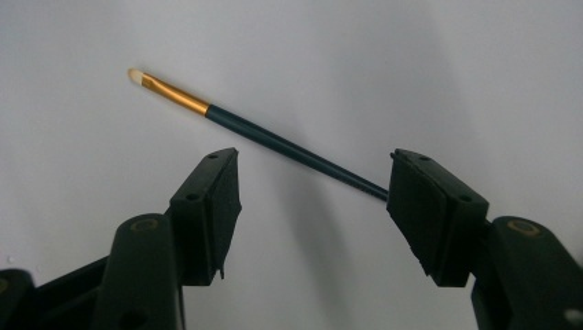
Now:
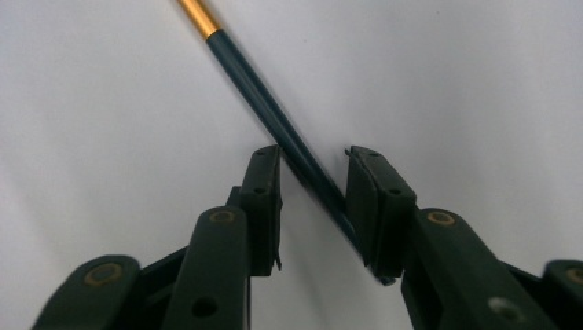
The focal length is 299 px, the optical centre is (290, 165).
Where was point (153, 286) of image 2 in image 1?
on the gripper
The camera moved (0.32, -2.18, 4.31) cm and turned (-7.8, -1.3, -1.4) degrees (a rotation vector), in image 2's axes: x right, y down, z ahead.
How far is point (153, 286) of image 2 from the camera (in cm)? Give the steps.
Same point in image 1: it moves with the camera, so can't triangulate
Estimated depth ≈ 5.9 cm
